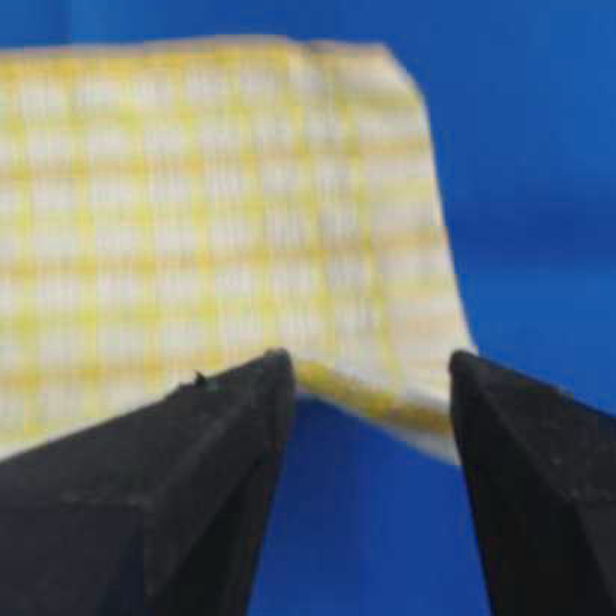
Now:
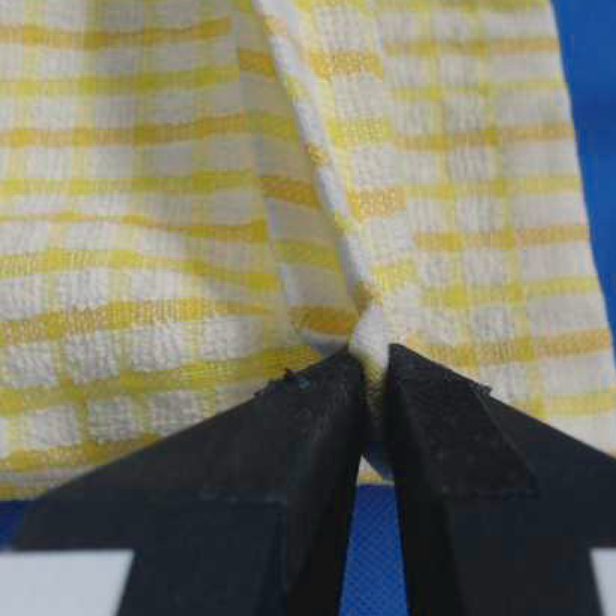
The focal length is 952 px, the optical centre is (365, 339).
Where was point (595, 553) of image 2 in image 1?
on the gripper
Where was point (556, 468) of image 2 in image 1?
on the gripper
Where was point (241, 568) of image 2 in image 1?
on the gripper
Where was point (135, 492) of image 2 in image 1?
on the gripper
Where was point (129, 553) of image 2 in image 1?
on the gripper
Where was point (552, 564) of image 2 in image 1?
on the gripper
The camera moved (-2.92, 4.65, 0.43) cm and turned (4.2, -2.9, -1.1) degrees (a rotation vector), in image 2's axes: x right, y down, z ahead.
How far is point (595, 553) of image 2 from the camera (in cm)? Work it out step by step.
In image 1: it moves with the camera, so can't triangulate
Depth ≈ 7.7 cm
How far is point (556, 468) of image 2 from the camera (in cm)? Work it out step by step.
In image 1: it moves with the camera, so can't triangulate
Depth ≈ 9.8 cm
